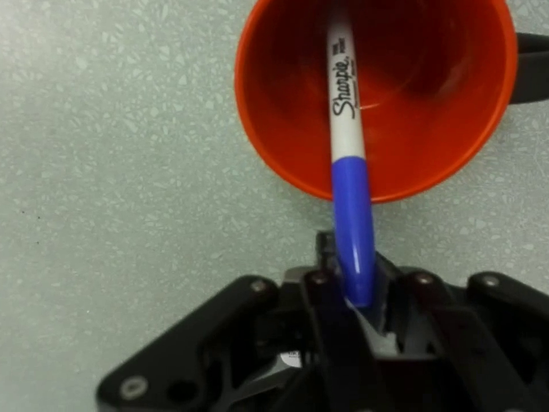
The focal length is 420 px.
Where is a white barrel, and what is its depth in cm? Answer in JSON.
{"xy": [344, 103], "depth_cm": 16.8}
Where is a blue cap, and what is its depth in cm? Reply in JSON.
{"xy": [354, 229], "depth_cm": 15.0}
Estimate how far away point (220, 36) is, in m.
0.221
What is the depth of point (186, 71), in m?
0.234
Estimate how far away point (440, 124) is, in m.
0.170
